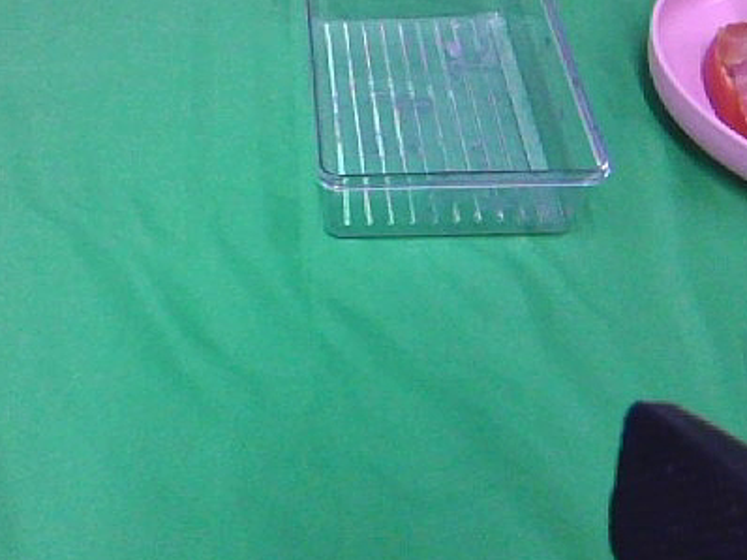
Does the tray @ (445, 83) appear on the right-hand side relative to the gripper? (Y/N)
Y.

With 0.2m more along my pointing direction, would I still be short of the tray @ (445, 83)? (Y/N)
Y.

